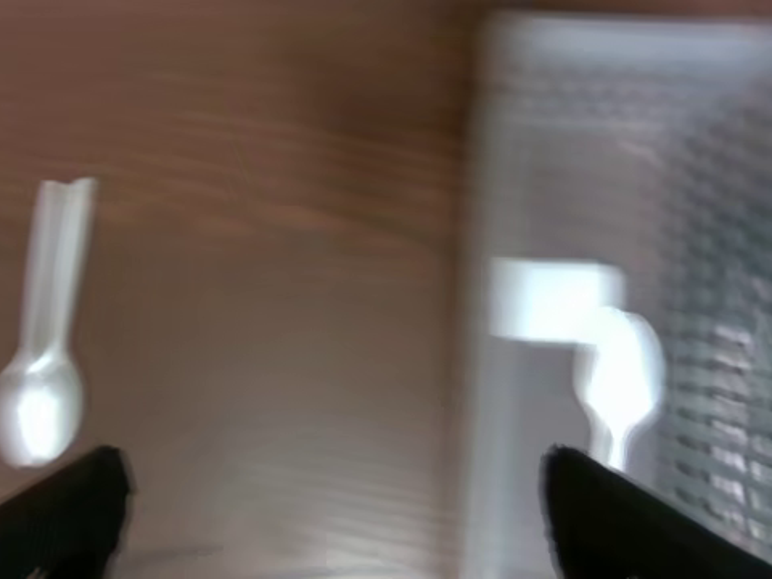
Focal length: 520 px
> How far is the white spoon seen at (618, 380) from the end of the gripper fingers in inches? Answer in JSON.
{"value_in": 10.1}
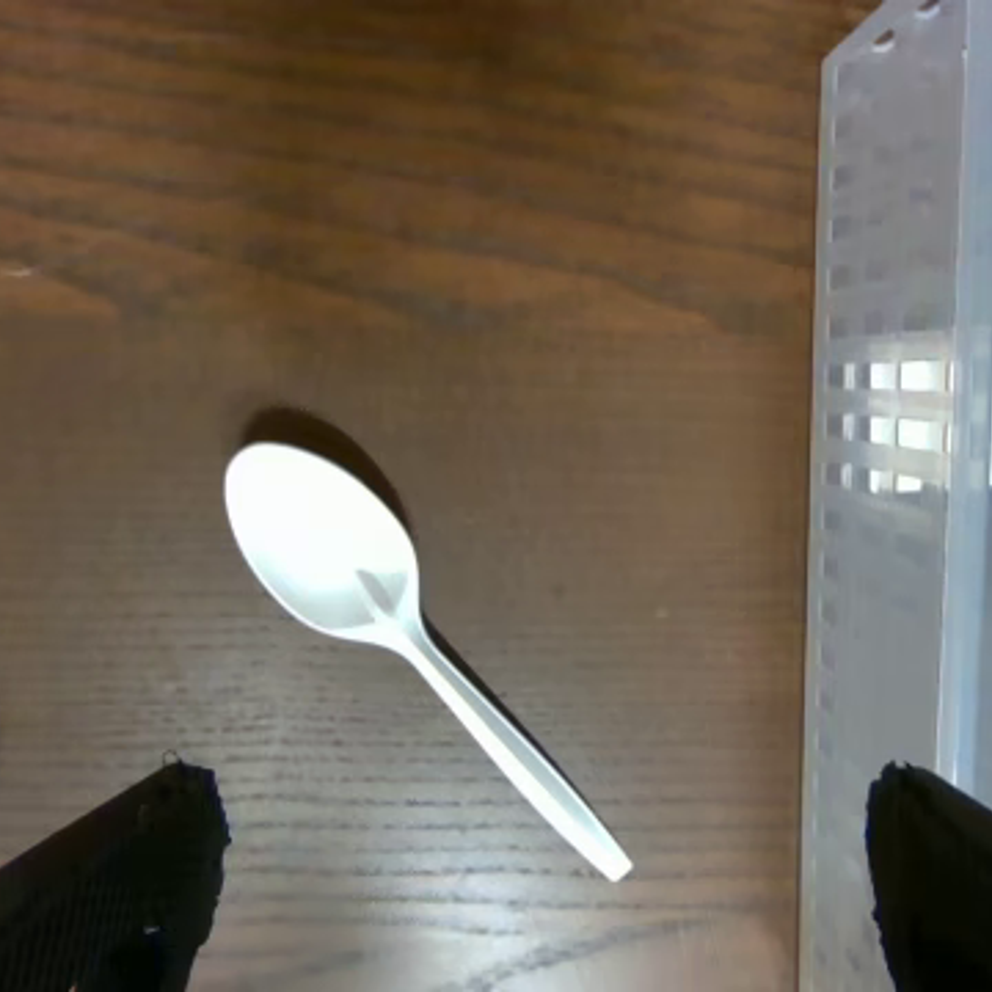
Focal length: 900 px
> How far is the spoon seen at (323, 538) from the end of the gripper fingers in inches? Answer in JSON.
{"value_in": 6.1}
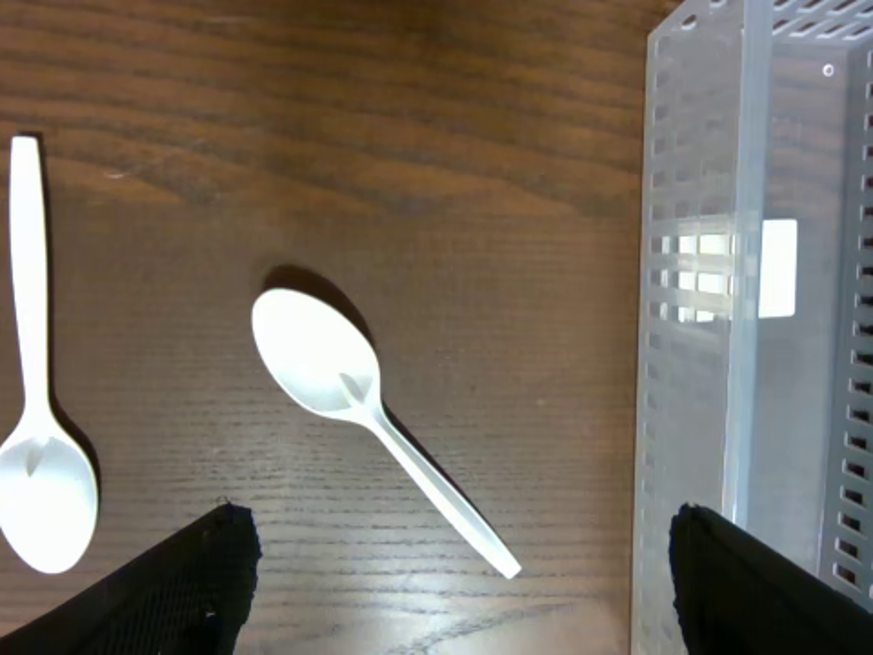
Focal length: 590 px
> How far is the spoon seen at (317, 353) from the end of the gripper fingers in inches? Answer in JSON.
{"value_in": 6.1}
